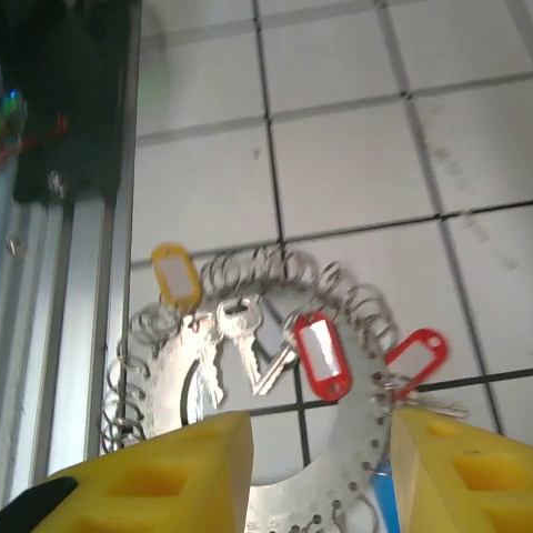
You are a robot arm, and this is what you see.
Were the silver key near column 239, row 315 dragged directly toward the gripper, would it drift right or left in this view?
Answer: right
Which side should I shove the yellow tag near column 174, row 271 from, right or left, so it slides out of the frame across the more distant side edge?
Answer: left
